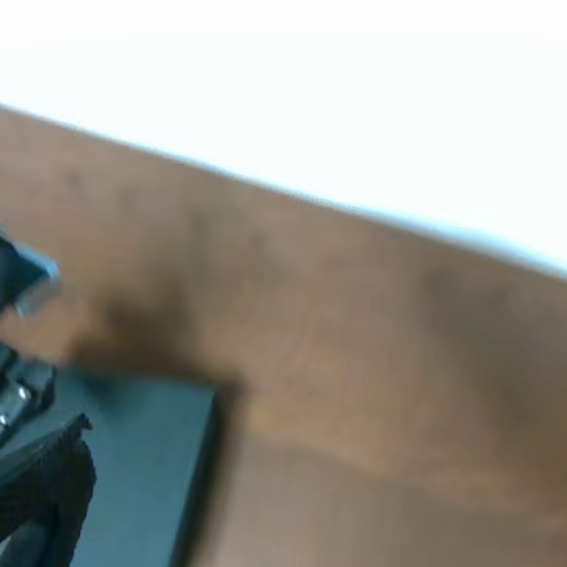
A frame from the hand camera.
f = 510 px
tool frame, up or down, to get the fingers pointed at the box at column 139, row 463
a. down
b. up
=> a. down
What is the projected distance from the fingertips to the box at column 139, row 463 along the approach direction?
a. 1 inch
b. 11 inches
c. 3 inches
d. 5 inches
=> b. 11 inches
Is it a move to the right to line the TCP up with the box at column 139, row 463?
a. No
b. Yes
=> a. No
